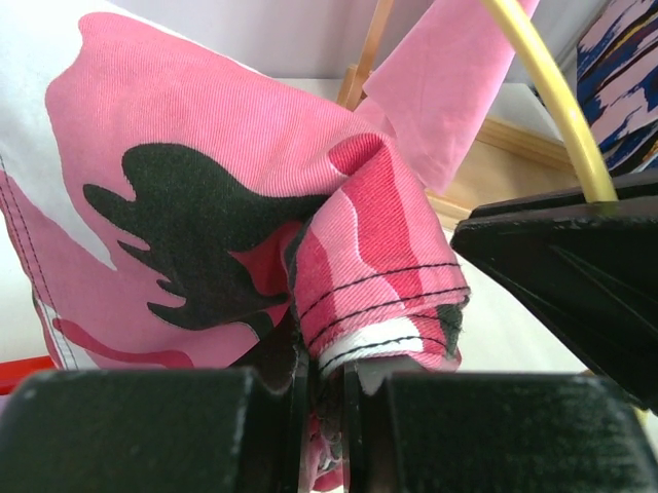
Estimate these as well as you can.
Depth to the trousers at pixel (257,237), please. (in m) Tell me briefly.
Roughly 0.114 m from the viewpoint.
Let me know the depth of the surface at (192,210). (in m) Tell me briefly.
The depth is 0.114 m.
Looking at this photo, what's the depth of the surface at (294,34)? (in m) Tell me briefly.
0.613 m.
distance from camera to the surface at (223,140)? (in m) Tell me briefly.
It's roughly 0.108 m from the lens.
